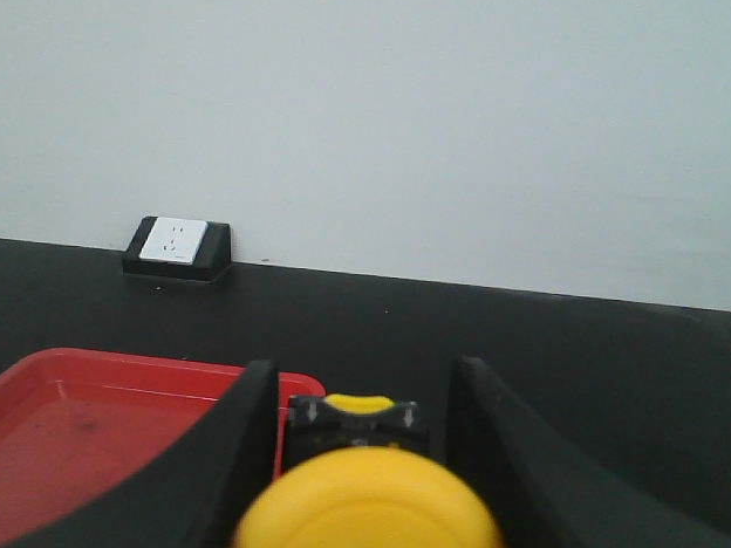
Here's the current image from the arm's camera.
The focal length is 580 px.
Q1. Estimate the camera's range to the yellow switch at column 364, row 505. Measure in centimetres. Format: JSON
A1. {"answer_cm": 8.0}

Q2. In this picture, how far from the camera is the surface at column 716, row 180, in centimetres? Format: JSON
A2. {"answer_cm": 81.6}

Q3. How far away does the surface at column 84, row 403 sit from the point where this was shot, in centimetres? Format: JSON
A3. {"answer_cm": 60.9}

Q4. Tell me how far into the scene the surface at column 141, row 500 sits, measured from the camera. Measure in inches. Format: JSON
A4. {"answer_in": 2.8}

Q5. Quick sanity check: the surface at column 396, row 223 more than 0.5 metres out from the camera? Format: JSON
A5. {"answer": true}

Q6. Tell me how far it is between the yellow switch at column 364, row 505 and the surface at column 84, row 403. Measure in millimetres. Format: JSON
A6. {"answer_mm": 612}

